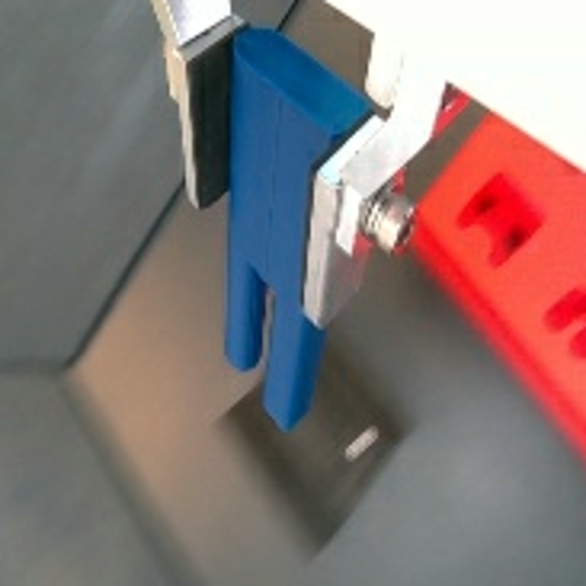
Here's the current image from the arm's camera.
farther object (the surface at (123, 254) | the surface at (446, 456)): surface at (123, 254)
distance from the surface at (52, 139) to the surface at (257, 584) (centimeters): 37.0
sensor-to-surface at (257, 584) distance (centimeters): 44.4
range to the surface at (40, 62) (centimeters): 44.8
